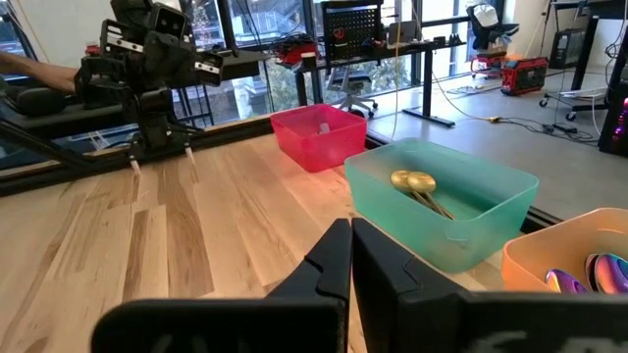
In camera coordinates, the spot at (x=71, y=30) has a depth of 2.42 metres.
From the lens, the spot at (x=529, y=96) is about 3.70 metres away.
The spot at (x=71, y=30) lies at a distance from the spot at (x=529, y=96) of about 4.55 metres.
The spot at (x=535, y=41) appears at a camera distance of 4.05 metres.
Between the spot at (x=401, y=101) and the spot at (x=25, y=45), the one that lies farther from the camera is the spot at (x=401, y=101).
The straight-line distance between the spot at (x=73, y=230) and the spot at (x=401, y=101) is 3.80 metres.
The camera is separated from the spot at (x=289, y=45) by 2.57 metres.
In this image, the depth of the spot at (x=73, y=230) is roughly 0.45 metres.
